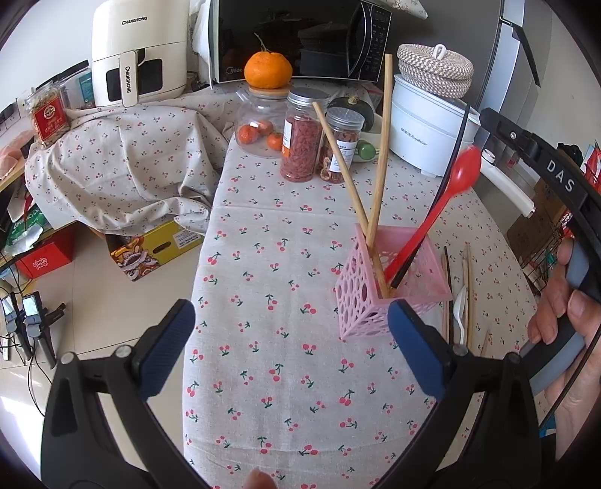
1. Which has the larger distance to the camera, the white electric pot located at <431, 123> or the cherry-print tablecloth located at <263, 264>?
the white electric pot
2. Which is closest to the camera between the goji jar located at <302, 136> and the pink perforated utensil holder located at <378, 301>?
the pink perforated utensil holder
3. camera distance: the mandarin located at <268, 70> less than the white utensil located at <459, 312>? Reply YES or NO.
NO
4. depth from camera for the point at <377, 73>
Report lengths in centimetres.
50.0 centimetres
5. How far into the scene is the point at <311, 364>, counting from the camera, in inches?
8.0 inches
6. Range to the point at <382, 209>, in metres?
0.355 metres
